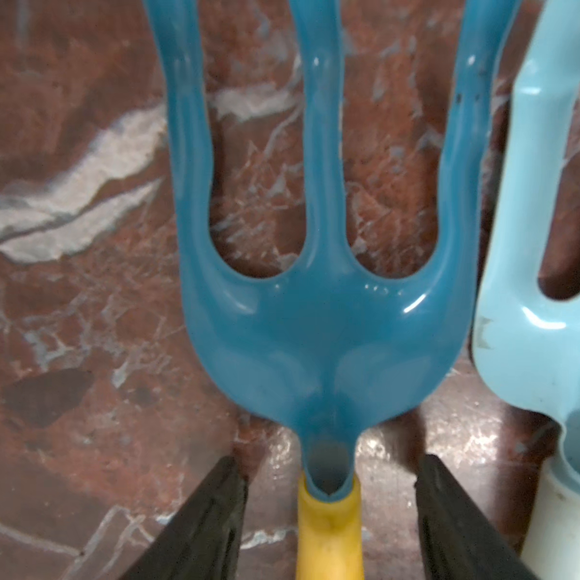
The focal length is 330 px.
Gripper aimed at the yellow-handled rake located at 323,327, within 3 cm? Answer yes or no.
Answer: no
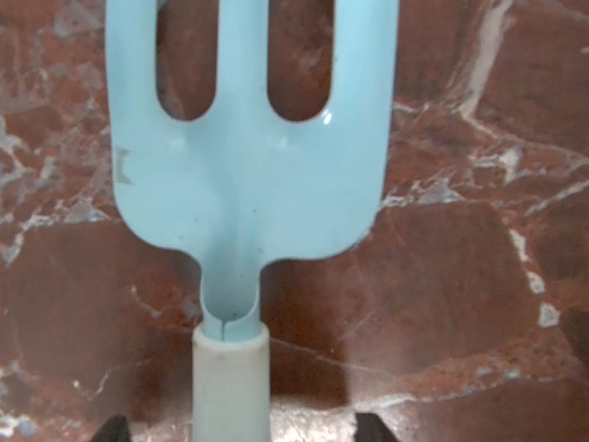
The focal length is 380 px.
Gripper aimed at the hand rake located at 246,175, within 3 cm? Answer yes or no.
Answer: no
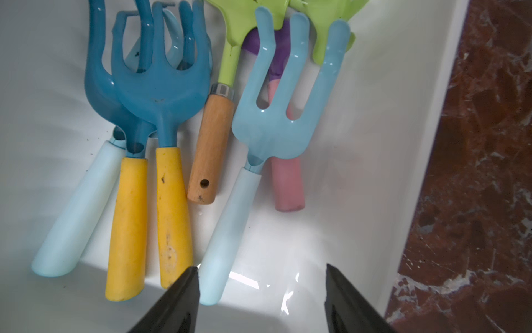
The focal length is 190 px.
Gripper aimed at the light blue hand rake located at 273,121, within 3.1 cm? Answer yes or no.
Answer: no
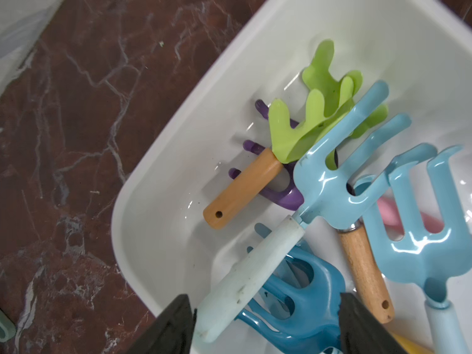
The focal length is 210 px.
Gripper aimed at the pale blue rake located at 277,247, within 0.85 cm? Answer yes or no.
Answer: no
